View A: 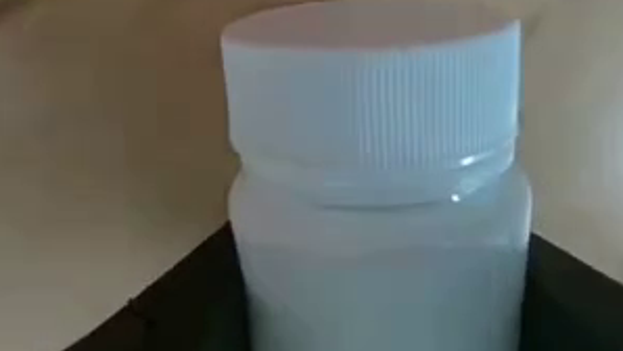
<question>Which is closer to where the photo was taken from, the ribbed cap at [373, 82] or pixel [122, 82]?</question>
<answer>The ribbed cap at [373, 82]</answer>
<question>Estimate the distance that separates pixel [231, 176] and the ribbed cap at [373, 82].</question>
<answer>~1.6 inches</answer>
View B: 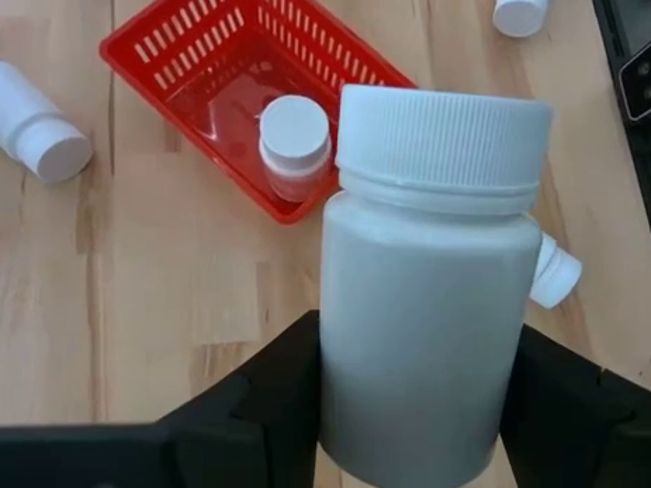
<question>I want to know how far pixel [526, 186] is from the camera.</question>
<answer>~2.7 inches</answer>
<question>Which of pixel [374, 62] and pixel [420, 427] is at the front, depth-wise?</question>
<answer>Pixel [420, 427]</answer>
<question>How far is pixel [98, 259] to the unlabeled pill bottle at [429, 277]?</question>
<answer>~10.9 inches</answer>
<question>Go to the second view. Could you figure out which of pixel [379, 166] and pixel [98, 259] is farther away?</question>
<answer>Pixel [98, 259]</answer>
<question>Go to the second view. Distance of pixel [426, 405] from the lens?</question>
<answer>~2.9 inches</answer>
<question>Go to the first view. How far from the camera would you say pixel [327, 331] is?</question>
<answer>~3.1 inches</answer>
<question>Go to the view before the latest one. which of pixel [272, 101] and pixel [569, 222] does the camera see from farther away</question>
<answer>Pixel [569, 222]</answer>
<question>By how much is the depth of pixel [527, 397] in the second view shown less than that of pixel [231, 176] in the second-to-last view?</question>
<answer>1.0 inches</answer>
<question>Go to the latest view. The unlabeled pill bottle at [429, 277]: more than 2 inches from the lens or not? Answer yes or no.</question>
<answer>Yes</answer>
